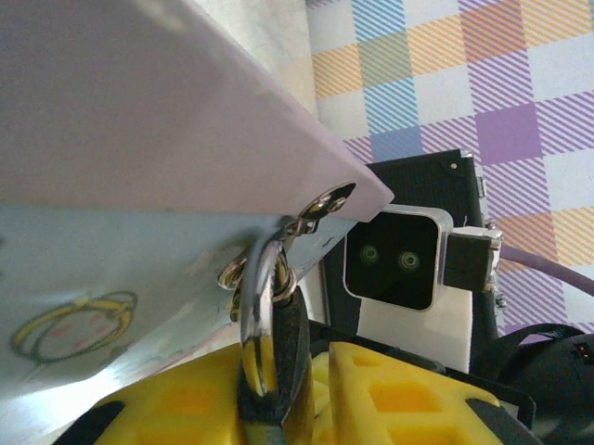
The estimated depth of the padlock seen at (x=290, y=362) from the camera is 6.9 cm.
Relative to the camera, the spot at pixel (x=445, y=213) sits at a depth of 16.4 cm.
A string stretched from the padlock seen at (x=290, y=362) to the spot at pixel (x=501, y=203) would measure 62.6 cm.
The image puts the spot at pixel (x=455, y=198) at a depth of 44.7 cm.
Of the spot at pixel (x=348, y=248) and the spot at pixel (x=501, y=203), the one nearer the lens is the spot at pixel (x=348, y=248).
